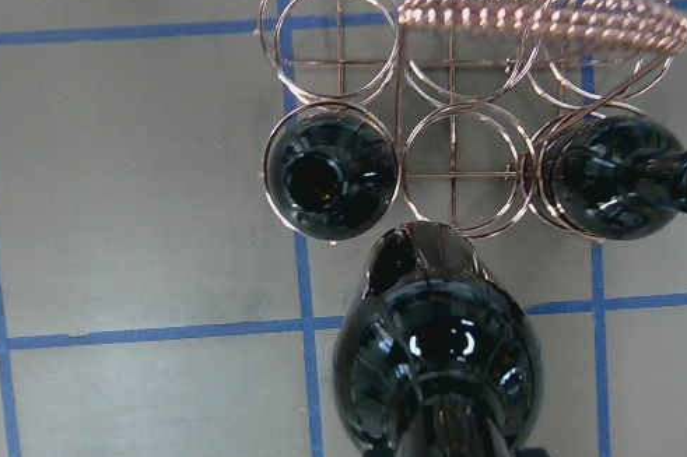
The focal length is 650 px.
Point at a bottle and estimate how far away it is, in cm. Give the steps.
Location: (617, 175)
Opposite edges: (638, 118), (638, 236)
Apparent size = 236 − 118 = 118 px
Real size ≈ 6.6 cm
Distance = focal length × real size / apparent size = 650 × 6.6 / 118 = 36.4 cm
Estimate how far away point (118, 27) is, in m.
0.50
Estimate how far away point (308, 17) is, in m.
0.50
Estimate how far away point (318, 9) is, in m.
0.50
